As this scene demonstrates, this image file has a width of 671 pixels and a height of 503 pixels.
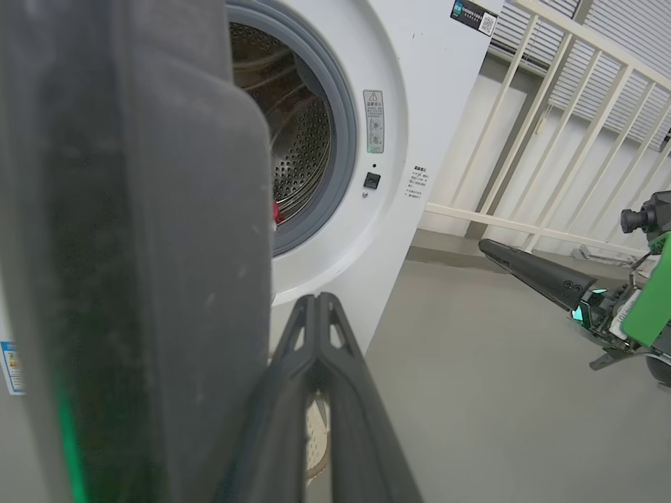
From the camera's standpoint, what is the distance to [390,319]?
0.974 m

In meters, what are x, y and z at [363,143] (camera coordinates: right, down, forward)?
(0.036, -0.143, 0.454)

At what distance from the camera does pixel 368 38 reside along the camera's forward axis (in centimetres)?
39.2

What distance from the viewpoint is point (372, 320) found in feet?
1.914

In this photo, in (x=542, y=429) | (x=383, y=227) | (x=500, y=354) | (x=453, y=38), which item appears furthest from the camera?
(x=500, y=354)

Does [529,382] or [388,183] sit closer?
[388,183]

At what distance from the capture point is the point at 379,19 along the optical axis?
37.2cm

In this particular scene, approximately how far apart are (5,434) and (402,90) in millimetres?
680

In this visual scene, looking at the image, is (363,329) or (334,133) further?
(363,329)

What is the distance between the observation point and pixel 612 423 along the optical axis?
863mm

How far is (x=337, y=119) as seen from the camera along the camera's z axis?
43.2 cm

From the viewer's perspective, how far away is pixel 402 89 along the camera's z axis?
420mm

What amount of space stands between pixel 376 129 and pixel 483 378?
712 millimetres

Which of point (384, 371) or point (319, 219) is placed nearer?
point (319, 219)

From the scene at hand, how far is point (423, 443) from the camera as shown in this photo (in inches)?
25.66

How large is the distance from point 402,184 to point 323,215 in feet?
0.388

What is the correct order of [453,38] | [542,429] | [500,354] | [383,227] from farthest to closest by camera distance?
[500,354], [542,429], [383,227], [453,38]

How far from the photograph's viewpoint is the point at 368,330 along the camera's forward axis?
59.1 cm

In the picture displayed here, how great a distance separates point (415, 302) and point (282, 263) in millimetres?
685

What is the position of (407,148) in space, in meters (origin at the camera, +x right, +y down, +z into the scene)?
(0.095, -0.136, 0.454)

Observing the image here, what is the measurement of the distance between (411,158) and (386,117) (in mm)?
63

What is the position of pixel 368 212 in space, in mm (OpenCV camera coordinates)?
(46, -56, 502)

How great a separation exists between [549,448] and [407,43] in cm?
82.8
